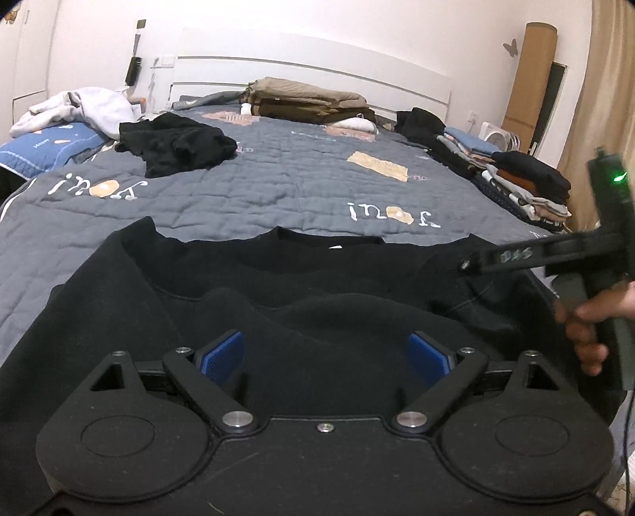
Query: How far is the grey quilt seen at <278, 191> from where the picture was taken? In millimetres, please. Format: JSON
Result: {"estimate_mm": 514}
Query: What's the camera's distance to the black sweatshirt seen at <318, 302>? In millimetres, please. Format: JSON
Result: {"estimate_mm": 232}
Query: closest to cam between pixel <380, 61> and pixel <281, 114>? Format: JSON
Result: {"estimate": "pixel <281, 114>"}
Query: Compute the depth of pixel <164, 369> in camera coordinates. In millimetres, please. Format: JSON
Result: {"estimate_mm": 87}
